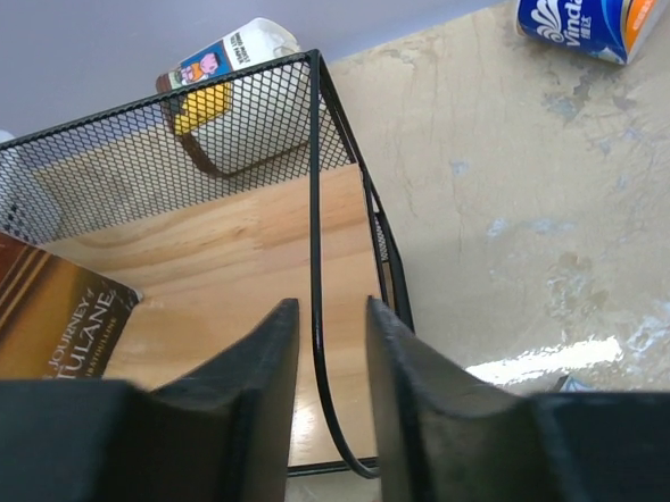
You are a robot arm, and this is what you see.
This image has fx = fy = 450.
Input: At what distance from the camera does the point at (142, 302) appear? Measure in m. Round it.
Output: 0.25 meters, roughly.
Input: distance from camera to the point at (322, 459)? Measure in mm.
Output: It's about 198 millimeters away.
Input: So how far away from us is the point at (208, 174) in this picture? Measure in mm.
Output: Maybe 442 millimeters.
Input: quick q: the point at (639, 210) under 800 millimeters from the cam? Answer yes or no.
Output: Yes.
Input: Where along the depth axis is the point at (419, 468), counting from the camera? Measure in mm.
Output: About 58 millimeters from the camera.
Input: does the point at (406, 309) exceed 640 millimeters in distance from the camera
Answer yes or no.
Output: No.
